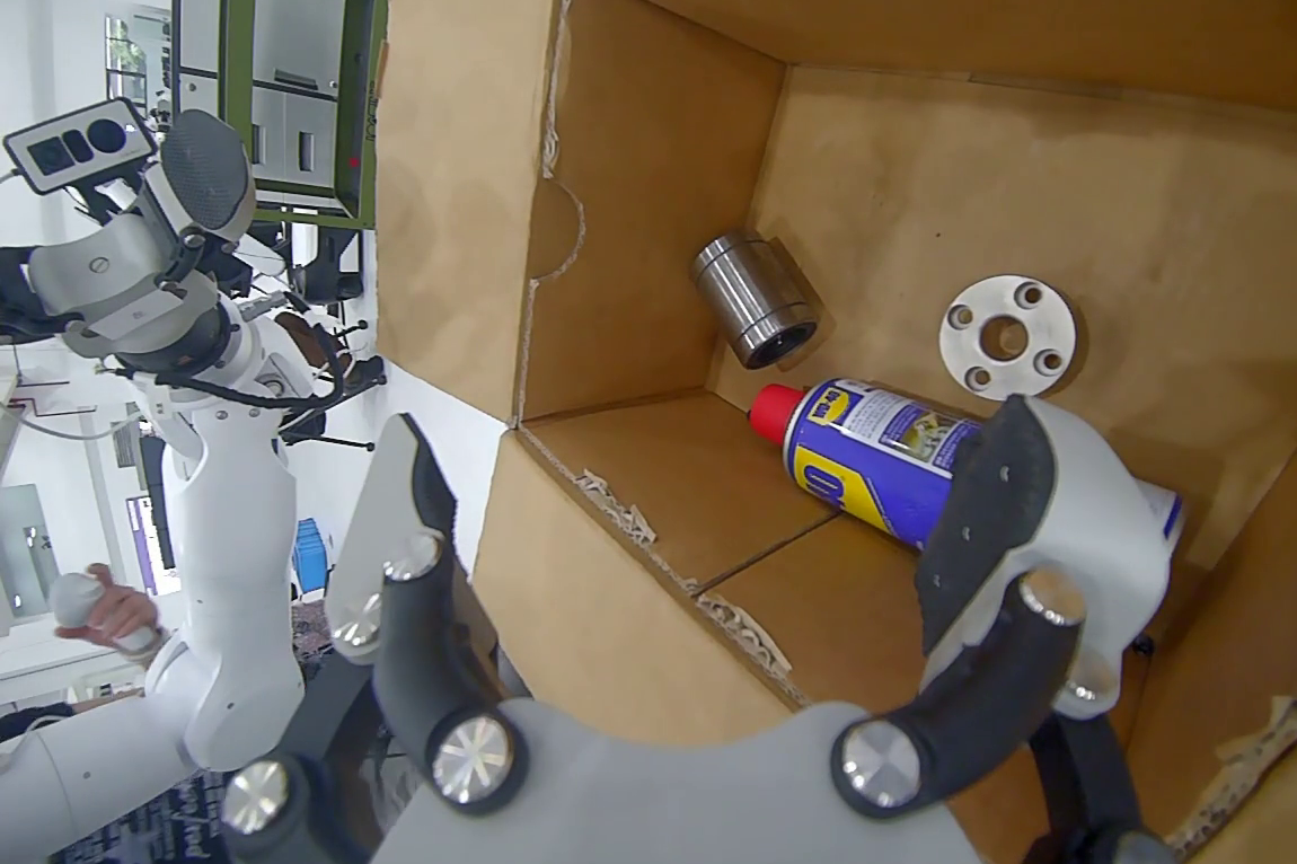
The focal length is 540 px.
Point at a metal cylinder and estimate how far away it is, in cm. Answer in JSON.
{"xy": [739, 275], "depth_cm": 31.8}
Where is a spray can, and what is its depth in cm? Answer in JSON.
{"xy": [870, 449], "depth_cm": 24.9}
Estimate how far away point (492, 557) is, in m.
0.321
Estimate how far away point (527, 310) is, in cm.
29.4
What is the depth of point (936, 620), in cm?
8.5
